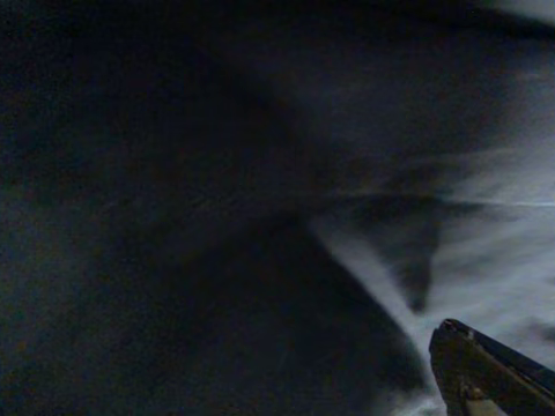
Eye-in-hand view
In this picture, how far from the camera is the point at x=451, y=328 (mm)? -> That's 91 millimetres.
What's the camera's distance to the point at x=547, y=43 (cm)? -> Looks like 9.7 centimetres.
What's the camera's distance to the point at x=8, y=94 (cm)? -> Roughly 7.3 centimetres.
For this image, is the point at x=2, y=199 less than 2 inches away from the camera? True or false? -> False.
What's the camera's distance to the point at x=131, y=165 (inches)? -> 3.2 inches.
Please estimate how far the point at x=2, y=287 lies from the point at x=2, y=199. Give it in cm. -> Looks like 2.1 centimetres.
